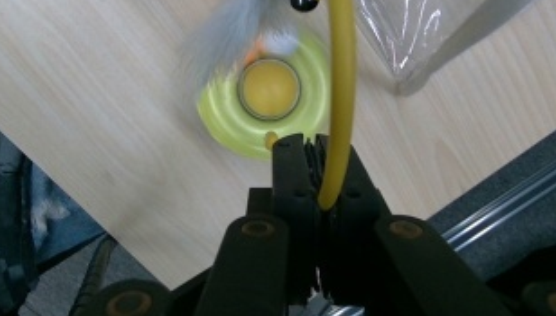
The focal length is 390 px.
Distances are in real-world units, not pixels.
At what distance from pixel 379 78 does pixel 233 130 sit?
13.6 centimetres

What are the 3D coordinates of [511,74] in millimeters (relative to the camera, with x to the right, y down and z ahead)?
(185, -66, 308)

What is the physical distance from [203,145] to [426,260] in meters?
0.245

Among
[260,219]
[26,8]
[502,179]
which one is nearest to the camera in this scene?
[260,219]

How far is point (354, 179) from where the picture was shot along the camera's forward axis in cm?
8.7

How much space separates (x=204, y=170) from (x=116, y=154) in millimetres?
65

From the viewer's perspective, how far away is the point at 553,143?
108.7 cm

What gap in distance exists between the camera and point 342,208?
0.080 m

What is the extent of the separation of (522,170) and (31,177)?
3.903 feet

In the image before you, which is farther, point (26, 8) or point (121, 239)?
point (121, 239)

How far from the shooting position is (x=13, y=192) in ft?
0.954

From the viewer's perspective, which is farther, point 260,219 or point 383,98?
point 383,98

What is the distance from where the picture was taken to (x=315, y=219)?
0.083m

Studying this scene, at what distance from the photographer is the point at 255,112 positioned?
0.212 meters

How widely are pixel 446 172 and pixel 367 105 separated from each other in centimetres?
9.5

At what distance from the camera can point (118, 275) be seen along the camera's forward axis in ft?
3.515

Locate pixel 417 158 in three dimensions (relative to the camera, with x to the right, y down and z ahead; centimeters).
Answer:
(11.5, 0.0, 32.3)

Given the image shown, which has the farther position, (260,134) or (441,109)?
(441,109)

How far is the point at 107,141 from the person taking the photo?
0.283 m

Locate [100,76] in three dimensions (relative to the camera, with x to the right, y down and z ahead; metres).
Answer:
(-0.122, -0.056, 0.266)

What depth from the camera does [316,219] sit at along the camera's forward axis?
8.5cm

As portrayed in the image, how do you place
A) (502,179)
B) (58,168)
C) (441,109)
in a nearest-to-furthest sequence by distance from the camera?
(58,168) < (441,109) < (502,179)

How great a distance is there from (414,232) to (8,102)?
0.289 m
